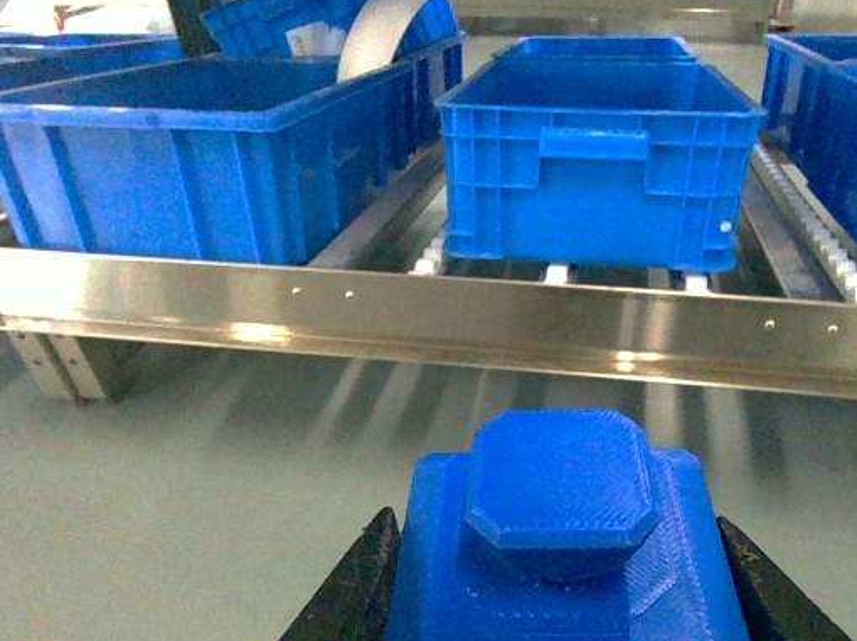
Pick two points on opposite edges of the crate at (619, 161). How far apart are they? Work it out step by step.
True size: about 29.2 cm
Edges: (447, 152), (746, 169)
Size in the image = sqrt((746 - 447)^2 + (169 - 152)^2) = 299 px
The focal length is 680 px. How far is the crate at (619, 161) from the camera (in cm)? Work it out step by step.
Depth = focal length * true size / size in the image = 680 * 29.2 / 299 = 66.4 cm
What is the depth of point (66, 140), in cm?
65.3
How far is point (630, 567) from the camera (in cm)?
7.6
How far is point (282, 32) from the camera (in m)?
1.060
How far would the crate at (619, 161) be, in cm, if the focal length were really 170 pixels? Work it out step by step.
Depth = focal length * true size / size in the image = 170 * 29.2 / 299 = 16.6 cm
